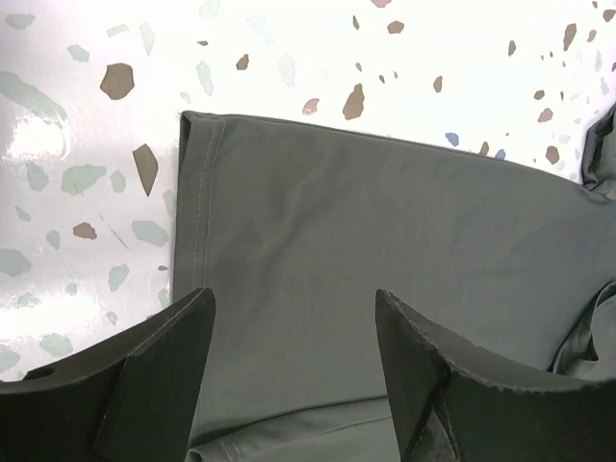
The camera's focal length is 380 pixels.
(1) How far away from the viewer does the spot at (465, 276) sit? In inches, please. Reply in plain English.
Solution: The distance between the lens and the spot at (465, 276) is 12.7 inches.
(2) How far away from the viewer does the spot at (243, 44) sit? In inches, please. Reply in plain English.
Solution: The distance between the lens and the spot at (243, 44) is 8.3 inches.
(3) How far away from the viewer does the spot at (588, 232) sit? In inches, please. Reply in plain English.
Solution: The distance between the lens and the spot at (588, 232) is 15.4 inches.
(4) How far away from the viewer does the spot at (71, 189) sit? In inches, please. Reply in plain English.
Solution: The distance between the lens and the spot at (71, 189) is 7.4 inches.
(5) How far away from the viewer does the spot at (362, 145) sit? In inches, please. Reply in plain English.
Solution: The distance between the lens and the spot at (362, 145) is 10.1 inches.
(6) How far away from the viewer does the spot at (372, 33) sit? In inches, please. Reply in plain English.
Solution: The distance between the lens and the spot at (372, 33) is 9.6 inches.
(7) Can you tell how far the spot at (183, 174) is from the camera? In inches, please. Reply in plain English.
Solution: The camera is separated from the spot at (183, 174) by 8.3 inches.
